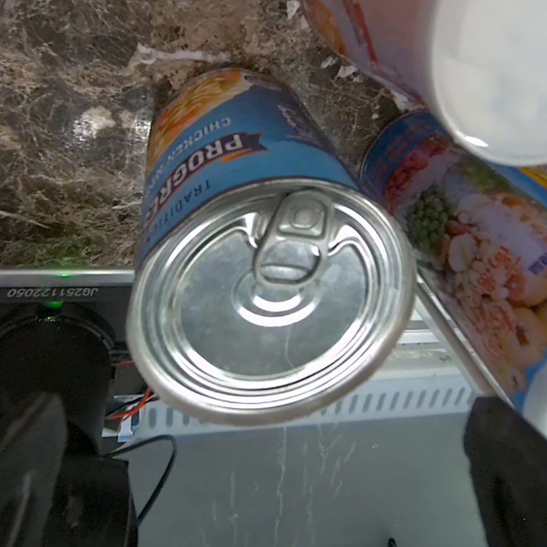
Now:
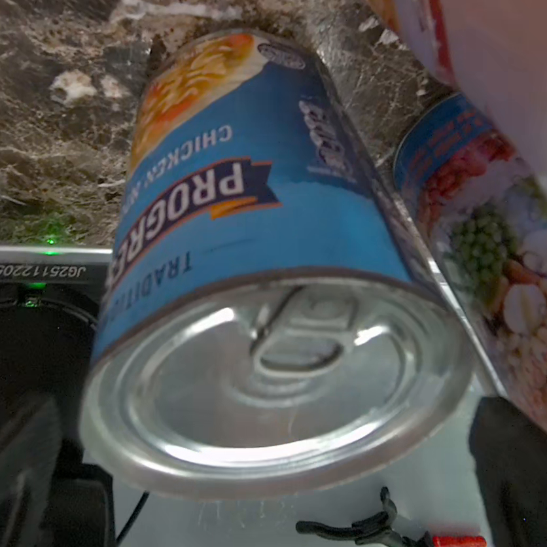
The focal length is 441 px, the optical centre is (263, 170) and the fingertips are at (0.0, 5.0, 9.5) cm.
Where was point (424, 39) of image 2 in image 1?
[360, 48]
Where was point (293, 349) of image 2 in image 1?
[285, 259]
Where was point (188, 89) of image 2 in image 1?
[194, 104]
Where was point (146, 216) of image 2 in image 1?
[172, 176]
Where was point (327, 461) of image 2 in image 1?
[321, 387]
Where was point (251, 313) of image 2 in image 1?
[252, 221]
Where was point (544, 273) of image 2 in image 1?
[472, 223]
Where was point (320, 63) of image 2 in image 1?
[293, 92]
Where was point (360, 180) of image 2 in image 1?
[322, 146]
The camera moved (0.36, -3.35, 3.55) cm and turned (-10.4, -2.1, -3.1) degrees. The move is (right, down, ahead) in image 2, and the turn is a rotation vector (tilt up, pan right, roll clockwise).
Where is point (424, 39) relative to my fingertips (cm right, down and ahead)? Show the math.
In image 1: (360, 48)
Lens distortion: small
Without the rotation = (360, 48) rotated by (10.4, 2.1, 3.1) degrees = (394, -39)
Disparity in y = -39 - 39 = -78 px
Pixels from centre = -39 - 170 = -209 px
Depth = (focal length · move down - pixels from centre · move ahead) / disparity = (441 · (-3.35) - (-209) · 3.55) / (-78) = (-1477.35 - (-741.95)) / (-78) = -735.4 / (-78) = 9.4 cm
Right of the camera ≈ 3.5 cm
Down from the camera ≈ -2.6 cm
From the fingertips = (right, down, depth) - fingertips = (3.5, -2.6, 9.4) - (0.0, 5.0, 9.5) = (3.5, -7.6, -0.1) cm
Would the fingertips close on that exact spot? no
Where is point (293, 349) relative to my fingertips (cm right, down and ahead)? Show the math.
In image 1: (285, 259)
Lens distortion: small
Without the rotation = (285, 259) rotated by (10.4, 2.1, 3.1) degrees = (298, 179)
Disparity in y = 179 - 349 = -170 px
Pixels from centre = 179 - 170 = 9 px
Depth = (focal length · move down - pixels from centre · move ahead) / disparity = (441 · (-3.35) - 9 · 3.55) / (-170) = (-1477.35 - 31.95) / (-170) = -1509.3 / (-170) = 8.9 cm
Right of the camera ≈ 0.6 cm
Down from the camera ≈ 3.4 cm
From the fingertips = (right, down, depth) - fingertips = (0.6, 3.4, 8.9) - (0.0, 5.0, 9.5) = (0.6, -1.6, -0.6) cm
Would the fingertips close on that exact spot? maybe
